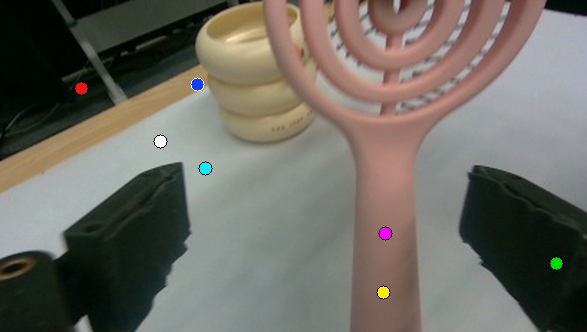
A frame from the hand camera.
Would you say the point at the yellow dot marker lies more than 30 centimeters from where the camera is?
nope
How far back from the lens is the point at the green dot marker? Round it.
about 6 centimeters
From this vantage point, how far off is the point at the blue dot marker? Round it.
about 43 centimeters
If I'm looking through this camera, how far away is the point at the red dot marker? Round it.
about 165 centimeters
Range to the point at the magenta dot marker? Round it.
about 11 centimeters
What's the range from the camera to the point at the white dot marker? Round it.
about 32 centimeters
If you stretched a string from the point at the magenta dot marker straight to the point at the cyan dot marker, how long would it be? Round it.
about 22 centimeters
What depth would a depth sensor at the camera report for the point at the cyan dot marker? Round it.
about 29 centimeters
